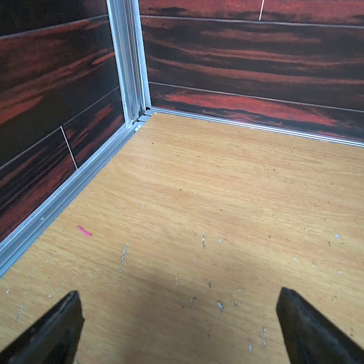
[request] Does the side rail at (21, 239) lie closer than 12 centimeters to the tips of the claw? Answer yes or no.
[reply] No.
